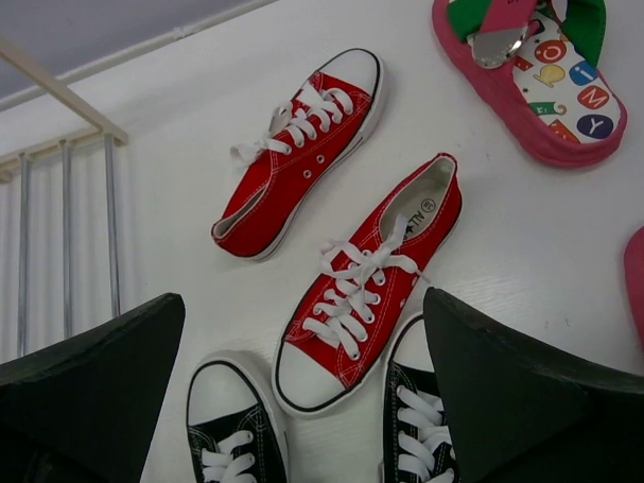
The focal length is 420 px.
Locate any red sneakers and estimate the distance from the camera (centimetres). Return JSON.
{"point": [368, 288], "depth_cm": 33.8}
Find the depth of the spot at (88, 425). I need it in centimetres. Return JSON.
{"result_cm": 8.7}
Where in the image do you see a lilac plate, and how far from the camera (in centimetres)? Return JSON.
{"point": null, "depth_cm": null}
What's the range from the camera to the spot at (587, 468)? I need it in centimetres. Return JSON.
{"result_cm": 6.2}
